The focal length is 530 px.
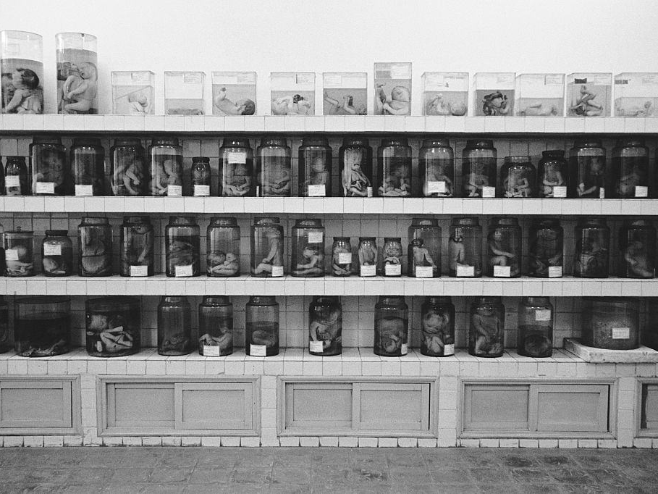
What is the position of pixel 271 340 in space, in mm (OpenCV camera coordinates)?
(-315, 511, 2886)

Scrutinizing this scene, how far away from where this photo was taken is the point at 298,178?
292 centimetres

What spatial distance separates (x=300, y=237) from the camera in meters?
2.90

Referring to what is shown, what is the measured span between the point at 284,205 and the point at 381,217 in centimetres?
67

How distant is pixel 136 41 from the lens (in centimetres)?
306

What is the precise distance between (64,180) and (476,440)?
262cm

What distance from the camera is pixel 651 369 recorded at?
2.83m

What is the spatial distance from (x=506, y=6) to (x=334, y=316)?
2067mm

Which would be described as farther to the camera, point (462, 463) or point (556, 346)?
point (556, 346)

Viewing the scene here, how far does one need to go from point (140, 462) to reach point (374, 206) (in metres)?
1.74

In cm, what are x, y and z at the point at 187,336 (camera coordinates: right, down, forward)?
(-79, 50, 294)

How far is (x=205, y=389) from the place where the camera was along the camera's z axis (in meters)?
2.79

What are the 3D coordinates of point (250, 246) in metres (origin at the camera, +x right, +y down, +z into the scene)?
(-0.47, 0.00, 3.10)

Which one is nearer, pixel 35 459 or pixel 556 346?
pixel 35 459

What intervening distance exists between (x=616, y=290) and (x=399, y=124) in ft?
4.77

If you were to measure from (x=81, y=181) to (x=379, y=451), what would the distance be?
2122 mm

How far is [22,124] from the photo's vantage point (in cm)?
271

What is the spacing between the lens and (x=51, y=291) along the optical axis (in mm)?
2747

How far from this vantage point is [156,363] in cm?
278

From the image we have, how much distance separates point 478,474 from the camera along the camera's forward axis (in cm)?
251
